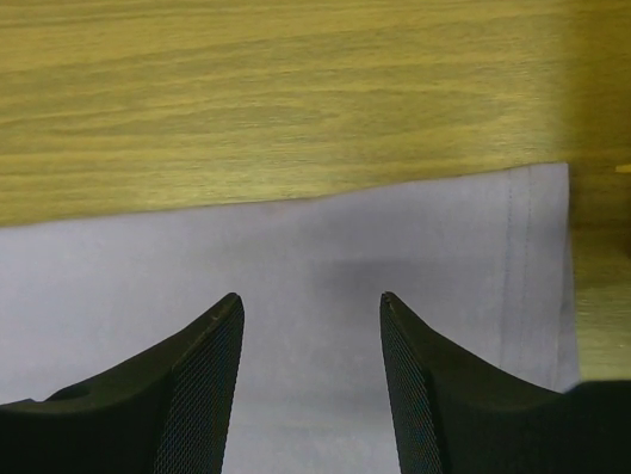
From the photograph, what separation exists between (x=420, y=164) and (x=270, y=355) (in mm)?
102

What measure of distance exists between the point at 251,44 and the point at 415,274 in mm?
114

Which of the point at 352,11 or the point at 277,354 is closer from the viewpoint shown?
the point at 352,11

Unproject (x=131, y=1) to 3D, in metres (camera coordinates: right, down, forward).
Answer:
(-0.079, -0.101, 0.203)

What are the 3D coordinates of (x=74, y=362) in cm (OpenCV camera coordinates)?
(-11.7, 6.1, 22.8)

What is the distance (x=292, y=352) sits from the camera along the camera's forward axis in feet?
0.660

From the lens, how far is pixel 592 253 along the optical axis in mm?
168

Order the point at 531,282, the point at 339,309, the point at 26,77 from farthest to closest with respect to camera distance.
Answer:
the point at 26,77 → the point at 339,309 → the point at 531,282

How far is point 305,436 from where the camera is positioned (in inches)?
8.01

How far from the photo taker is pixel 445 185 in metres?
0.179

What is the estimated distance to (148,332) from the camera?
0.710 ft

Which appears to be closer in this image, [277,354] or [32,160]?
[277,354]

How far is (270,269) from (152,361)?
0.107m

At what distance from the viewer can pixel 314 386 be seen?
0.200 metres

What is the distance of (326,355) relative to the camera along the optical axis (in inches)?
7.78

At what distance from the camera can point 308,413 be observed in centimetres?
20.2

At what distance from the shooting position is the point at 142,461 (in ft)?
0.236

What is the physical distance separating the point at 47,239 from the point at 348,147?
152 millimetres

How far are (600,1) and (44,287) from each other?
26.3 cm

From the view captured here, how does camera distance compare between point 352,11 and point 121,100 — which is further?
point 121,100

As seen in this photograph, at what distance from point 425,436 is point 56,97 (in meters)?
0.217

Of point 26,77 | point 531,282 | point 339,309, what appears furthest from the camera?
point 26,77

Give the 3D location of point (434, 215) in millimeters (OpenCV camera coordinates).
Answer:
(46, -8, 181)
